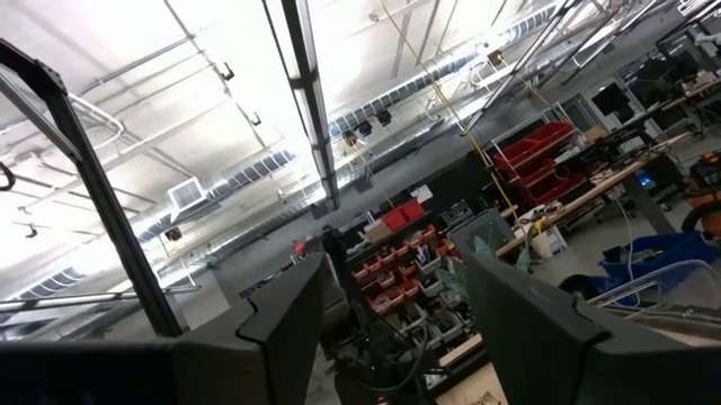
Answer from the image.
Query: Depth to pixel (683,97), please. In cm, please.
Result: approx. 453 centimeters
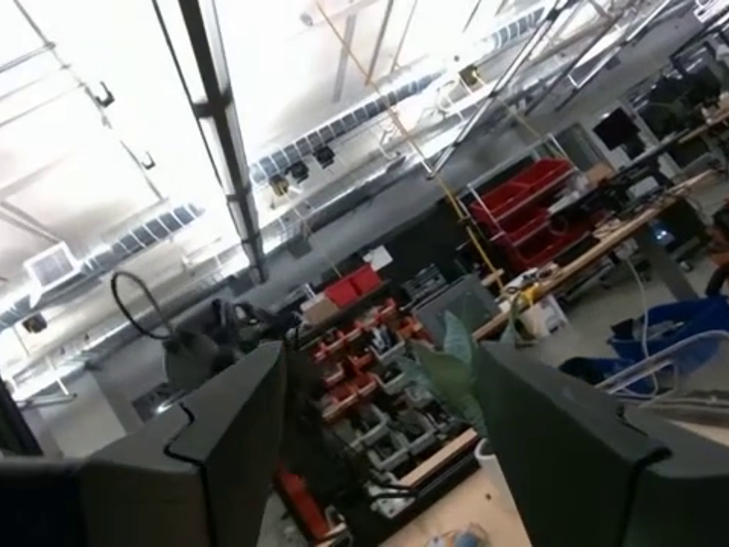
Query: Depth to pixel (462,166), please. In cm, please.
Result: approx. 496 centimeters
